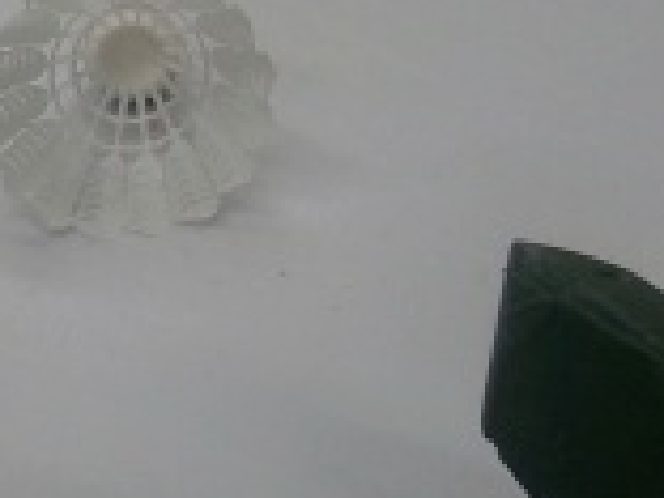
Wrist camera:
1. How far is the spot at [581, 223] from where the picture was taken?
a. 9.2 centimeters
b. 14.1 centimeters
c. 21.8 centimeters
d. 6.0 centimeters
c
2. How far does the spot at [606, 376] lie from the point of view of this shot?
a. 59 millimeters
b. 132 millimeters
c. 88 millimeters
c
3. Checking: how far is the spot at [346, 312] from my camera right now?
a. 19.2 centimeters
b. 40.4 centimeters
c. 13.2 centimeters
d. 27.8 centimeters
a
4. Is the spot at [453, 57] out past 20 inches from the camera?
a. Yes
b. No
b
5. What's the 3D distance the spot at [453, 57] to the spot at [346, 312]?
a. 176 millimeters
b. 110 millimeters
b
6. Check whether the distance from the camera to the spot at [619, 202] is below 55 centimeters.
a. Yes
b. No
a
